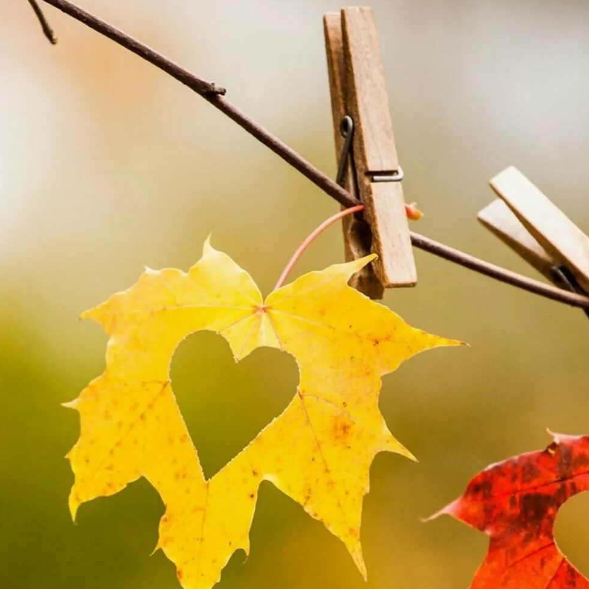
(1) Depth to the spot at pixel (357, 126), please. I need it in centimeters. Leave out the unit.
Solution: 36.5
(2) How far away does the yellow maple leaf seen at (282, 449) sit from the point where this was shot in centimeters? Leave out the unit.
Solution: 35.9
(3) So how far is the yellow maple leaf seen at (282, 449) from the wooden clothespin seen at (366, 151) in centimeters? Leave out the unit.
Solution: 7.6
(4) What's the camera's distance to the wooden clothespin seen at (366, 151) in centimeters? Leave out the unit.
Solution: 36.2
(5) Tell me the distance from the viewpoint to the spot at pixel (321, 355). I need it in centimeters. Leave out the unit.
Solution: 35.8
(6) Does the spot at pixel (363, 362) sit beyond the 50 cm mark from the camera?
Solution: No.
